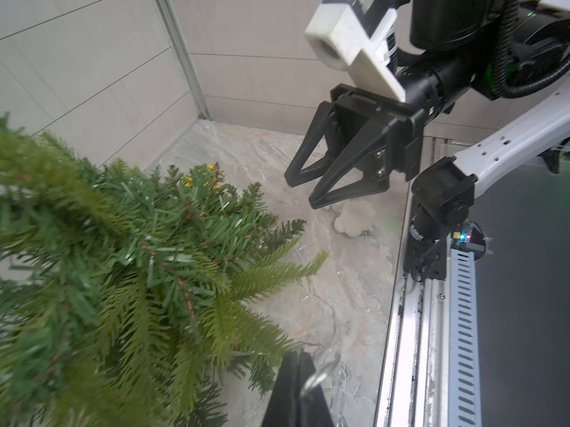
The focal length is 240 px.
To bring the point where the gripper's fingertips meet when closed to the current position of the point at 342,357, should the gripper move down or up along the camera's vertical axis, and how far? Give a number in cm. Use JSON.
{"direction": "down", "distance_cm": 15.9}

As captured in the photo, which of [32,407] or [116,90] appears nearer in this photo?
[32,407]

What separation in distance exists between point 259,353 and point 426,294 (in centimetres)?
37.8

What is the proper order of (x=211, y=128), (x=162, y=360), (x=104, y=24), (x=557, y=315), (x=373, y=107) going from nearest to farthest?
(x=162, y=360) < (x=373, y=107) < (x=557, y=315) < (x=104, y=24) < (x=211, y=128)

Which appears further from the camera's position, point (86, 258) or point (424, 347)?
point (424, 347)

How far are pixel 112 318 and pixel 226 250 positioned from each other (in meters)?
0.080

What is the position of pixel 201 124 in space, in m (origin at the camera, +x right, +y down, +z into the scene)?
(-0.282, -0.280, 0.840)

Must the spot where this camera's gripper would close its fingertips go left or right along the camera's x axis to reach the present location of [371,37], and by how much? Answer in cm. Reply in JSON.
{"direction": "right", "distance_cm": 5.6}

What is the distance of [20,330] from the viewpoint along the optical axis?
0.393 ft

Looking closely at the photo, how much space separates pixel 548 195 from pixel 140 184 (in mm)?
744

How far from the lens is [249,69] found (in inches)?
28.84

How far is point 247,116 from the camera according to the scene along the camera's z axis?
0.855 meters

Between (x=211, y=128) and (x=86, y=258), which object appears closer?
(x=86, y=258)

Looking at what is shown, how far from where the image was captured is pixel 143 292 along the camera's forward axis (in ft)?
0.513

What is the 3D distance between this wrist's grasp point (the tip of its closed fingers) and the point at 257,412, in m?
0.325

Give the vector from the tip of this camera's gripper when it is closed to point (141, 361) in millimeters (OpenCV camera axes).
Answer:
(-88, 26, 47)

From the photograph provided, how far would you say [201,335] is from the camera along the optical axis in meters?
0.155

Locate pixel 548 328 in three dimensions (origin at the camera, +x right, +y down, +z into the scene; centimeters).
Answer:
(41.3, 16.8, 34.2)

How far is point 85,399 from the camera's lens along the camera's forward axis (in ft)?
0.377

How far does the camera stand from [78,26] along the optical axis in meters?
0.552

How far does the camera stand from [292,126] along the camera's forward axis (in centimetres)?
80.8

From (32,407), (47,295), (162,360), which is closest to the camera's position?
(32,407)

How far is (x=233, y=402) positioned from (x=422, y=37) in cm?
47.0

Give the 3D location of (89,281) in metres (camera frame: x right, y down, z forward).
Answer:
(-0.112, 0.037, 0.142)

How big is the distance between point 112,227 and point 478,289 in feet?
1.698

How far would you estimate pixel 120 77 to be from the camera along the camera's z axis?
64.6cm

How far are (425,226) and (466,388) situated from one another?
0.781 feet
